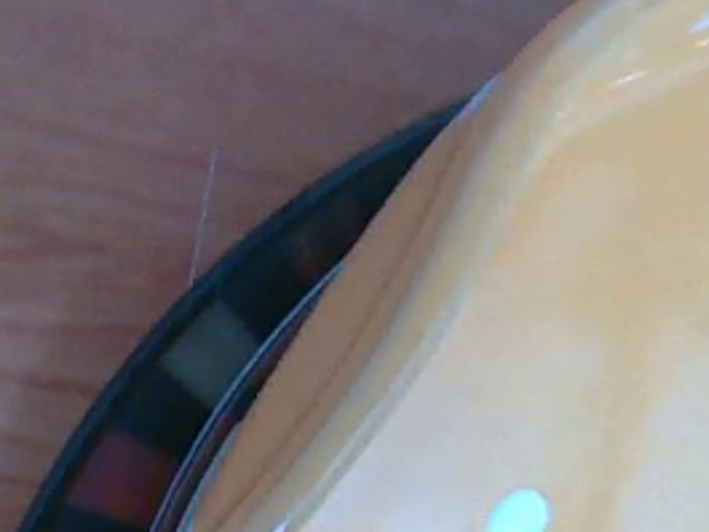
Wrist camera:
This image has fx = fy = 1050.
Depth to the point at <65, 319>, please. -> 15.4 cm.
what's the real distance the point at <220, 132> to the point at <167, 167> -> 1.0 cm.
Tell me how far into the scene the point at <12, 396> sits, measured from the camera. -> 15.1 cm.
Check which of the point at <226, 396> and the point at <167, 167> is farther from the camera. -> The point at <167, 167>.
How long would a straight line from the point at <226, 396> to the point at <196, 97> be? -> 5.1 cm.
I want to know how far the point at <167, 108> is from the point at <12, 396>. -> 4.9 cm.
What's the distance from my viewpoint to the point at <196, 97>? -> 15.8 cm.
